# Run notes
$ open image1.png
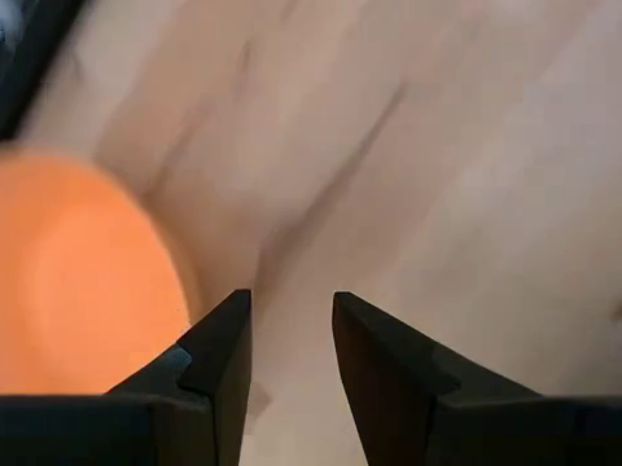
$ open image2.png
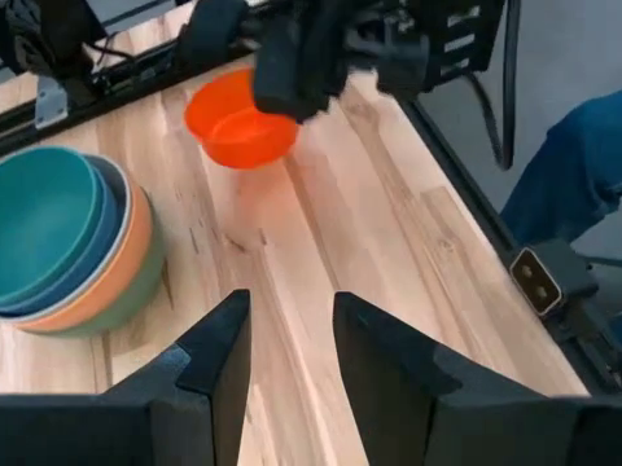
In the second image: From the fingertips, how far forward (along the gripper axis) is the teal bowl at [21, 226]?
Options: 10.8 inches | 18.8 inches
10.8 inches
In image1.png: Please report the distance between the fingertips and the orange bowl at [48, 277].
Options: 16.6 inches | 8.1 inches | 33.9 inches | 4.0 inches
8.1 inches
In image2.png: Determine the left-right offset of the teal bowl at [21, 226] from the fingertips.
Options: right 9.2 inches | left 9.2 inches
left 9.2 inches
